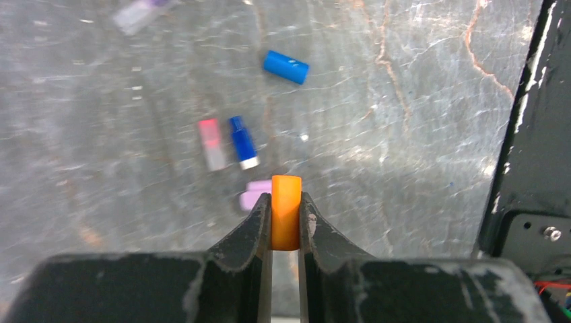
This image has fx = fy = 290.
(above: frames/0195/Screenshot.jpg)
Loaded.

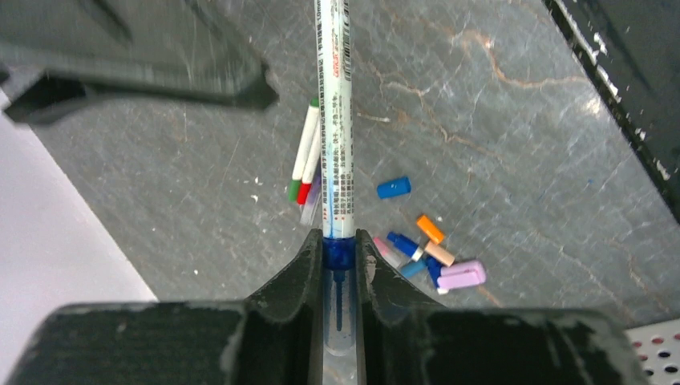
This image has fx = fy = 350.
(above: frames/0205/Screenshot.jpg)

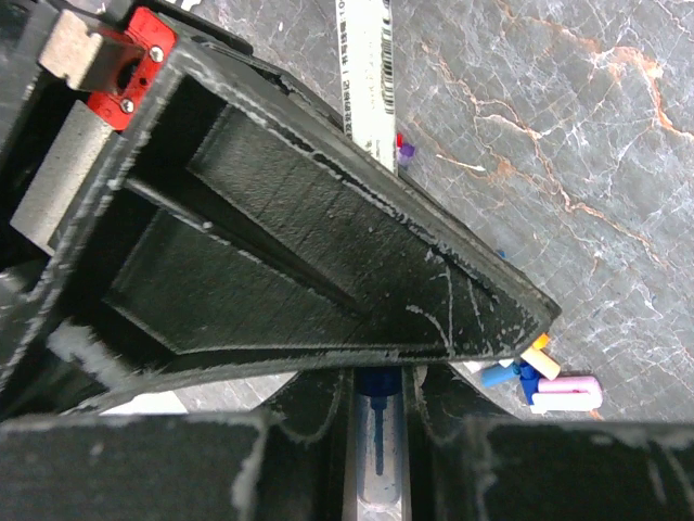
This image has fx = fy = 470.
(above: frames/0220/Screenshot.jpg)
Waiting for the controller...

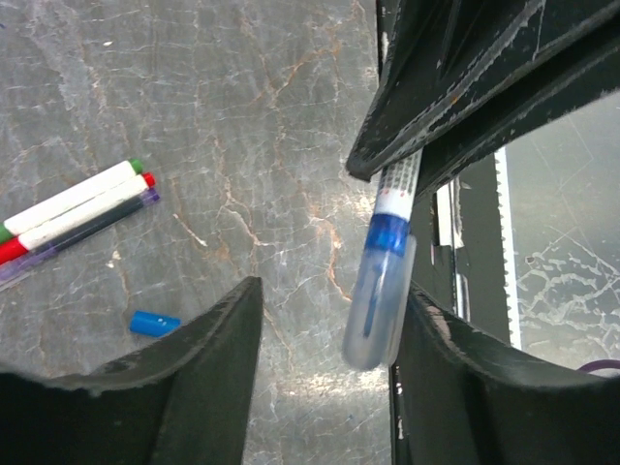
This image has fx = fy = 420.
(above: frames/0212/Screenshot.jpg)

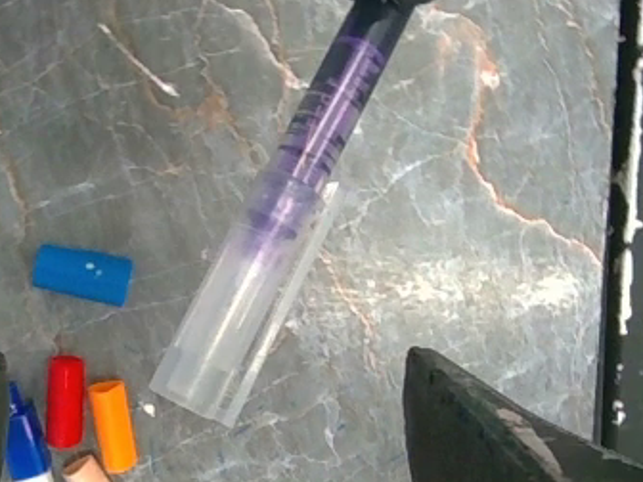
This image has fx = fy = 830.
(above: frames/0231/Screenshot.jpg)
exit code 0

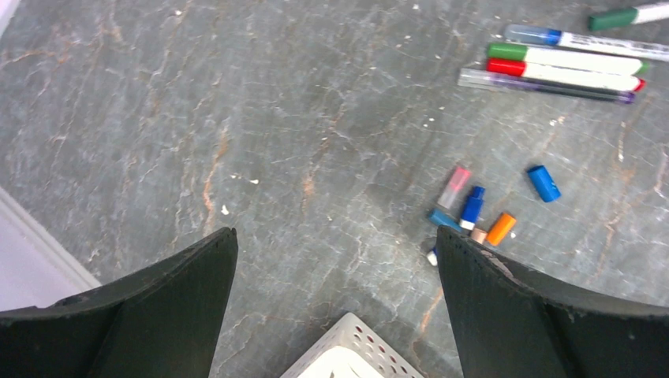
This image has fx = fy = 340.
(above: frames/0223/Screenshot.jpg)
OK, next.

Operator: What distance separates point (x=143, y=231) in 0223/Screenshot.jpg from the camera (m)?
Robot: 0.383 m
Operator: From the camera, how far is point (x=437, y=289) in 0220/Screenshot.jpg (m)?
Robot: 0.091 m
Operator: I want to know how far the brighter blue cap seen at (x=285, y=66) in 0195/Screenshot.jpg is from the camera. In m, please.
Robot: 0.203 m
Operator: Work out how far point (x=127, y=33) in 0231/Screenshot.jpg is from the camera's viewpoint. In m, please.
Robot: 0.264 m
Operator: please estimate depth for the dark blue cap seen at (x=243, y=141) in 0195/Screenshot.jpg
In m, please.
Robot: 0.217 m
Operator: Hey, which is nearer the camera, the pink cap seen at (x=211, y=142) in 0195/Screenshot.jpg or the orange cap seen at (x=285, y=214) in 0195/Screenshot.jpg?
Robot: The orange cap
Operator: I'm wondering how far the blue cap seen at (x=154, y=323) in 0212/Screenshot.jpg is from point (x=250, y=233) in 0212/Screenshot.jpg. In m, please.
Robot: 0.094 m
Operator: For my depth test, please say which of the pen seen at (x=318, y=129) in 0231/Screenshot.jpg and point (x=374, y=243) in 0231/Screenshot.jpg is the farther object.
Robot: Point (x=374, y=243) in 0231/Screenshot.jpg
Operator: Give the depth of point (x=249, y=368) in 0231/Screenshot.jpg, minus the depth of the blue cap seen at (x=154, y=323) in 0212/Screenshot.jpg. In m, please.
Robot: -0.162 m
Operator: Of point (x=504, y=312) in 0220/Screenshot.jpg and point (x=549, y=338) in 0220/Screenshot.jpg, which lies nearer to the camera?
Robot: Point (x=504, y=312) in 0220/Screenshot.jpg
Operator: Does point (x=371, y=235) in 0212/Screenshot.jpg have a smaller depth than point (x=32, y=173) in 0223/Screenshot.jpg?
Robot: Yep
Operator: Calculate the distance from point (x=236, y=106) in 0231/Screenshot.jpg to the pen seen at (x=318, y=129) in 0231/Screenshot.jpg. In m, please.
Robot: 0.145 m
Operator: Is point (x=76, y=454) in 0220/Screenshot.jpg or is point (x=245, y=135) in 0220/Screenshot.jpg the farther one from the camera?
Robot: Point (x=245, y=135) in 0220/Screenshot.jpg
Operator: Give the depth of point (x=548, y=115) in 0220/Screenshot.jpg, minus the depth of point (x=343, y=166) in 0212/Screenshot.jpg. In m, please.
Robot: -0.101 m
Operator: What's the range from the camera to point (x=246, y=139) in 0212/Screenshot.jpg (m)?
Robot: 0.340 m
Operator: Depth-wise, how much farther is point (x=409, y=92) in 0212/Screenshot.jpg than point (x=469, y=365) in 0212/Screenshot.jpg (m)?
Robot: 0.048 m
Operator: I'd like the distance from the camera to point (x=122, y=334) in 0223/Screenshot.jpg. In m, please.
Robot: 0.070 m
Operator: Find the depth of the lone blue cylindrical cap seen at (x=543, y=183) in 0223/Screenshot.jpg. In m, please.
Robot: 0.293 m
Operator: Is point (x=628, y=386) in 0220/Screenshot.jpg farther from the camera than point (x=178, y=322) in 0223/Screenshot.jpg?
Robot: Yep
